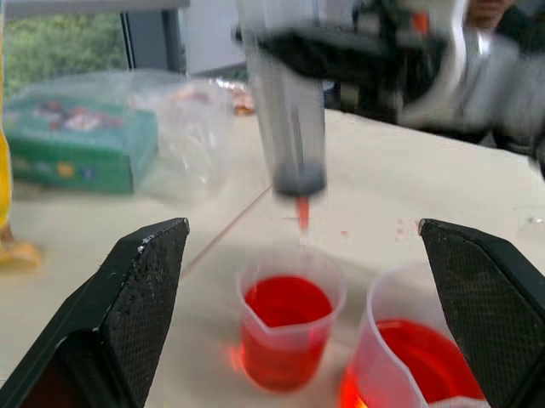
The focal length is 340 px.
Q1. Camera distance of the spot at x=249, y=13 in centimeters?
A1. 15.9 cm

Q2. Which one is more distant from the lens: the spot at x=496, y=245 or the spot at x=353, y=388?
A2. the spot at x=353, y=388

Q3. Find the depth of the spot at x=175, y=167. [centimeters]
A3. 47.0 cm

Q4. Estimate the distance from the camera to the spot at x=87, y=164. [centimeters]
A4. 39.6 cm

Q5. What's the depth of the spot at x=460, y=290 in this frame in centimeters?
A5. 8.0 cm

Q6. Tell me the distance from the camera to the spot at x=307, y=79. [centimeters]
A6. 17.3 cm

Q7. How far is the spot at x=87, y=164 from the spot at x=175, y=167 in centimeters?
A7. 11.2 cm

